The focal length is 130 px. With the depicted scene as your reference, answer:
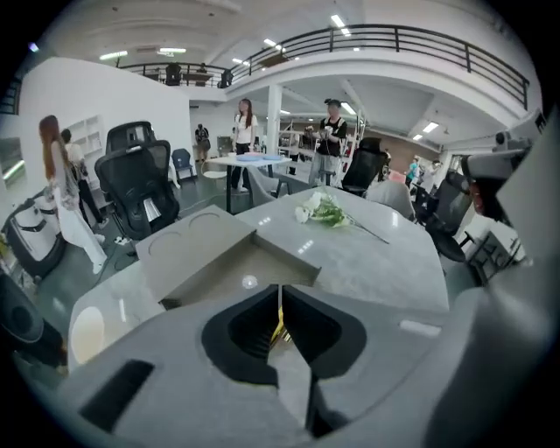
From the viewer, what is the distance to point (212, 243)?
25.7 centimetres

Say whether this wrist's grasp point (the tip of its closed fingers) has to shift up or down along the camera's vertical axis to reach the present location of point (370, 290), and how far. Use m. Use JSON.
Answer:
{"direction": "down", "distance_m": 0.101}

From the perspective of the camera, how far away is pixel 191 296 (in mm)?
197

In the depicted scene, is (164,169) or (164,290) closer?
(164,290)

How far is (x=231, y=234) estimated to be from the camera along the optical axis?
28.6 centimetres

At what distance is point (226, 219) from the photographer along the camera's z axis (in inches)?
13.03

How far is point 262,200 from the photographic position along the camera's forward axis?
0.820 m

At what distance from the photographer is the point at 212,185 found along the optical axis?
2640 mm

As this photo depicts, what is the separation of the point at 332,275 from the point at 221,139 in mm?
6326

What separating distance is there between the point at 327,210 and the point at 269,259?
0.242m

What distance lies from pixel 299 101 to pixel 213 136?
358.1 cm

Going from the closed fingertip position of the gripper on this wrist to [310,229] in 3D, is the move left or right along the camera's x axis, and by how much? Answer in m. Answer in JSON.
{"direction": "right", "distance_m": 0.085}

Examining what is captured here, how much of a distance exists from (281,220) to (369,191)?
1.182 m

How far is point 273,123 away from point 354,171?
262.7 cm

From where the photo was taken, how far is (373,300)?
0.216 metres

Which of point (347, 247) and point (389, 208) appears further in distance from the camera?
point (389, 208)

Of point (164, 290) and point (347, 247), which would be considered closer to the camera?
point (164, 290)

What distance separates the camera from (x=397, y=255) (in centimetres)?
31.7

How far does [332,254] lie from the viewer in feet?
1.053

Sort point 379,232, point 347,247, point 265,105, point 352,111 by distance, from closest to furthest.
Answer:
point 347,247 → point 379,232 → point 352,111 → point 265,105

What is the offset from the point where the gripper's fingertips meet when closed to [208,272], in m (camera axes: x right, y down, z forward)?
(-0.144, 0.046, 0.113)

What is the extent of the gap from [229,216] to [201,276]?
17.3cm

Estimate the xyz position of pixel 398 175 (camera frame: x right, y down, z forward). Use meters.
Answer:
(4.664, -1.775, 4.016)

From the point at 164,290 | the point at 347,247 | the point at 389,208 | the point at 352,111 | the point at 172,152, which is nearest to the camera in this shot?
the point at 164,290

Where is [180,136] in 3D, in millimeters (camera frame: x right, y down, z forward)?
(-2234, -1878, 2246)

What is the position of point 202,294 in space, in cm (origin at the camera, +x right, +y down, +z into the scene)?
(-14.8, 14.2, 21.1)

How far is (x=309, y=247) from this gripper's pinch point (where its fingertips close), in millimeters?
239
